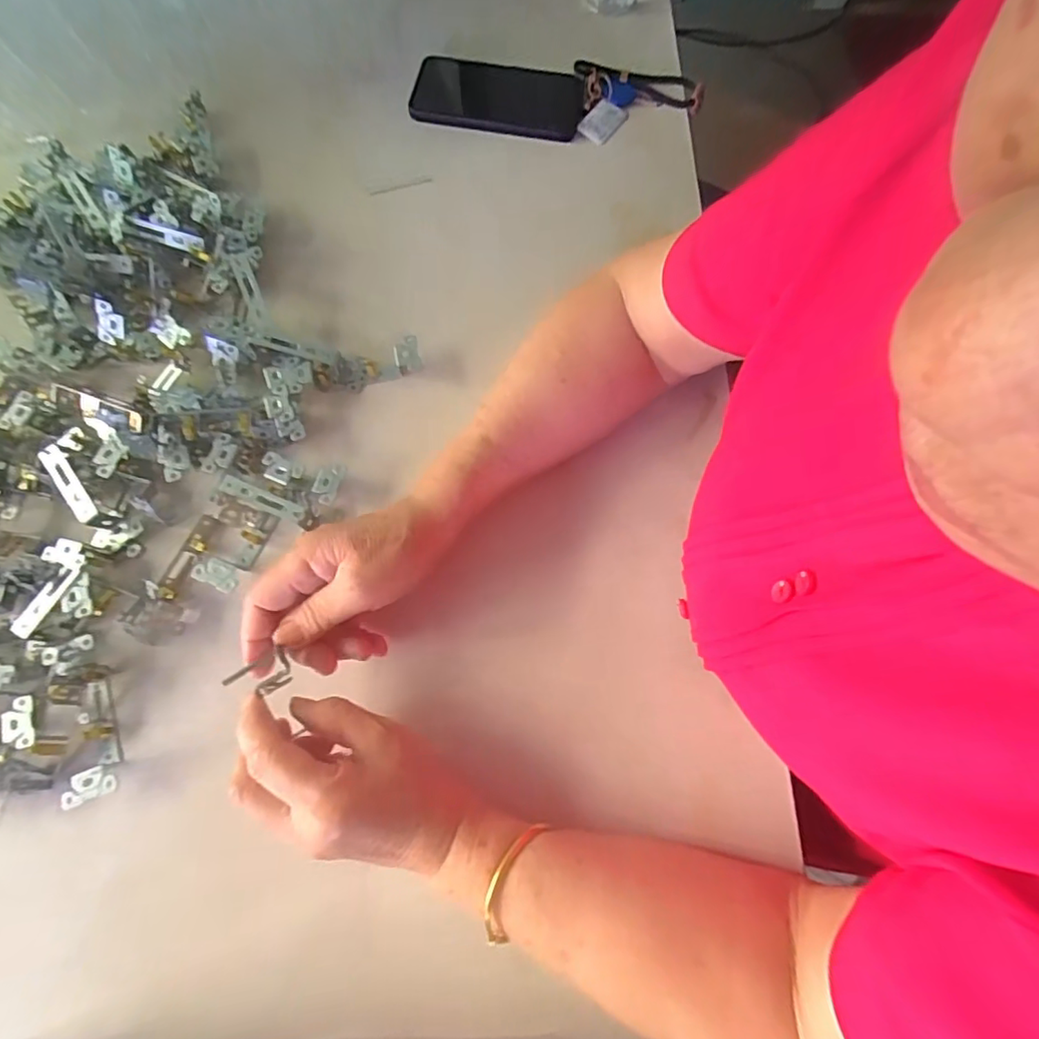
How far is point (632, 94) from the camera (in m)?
0.537
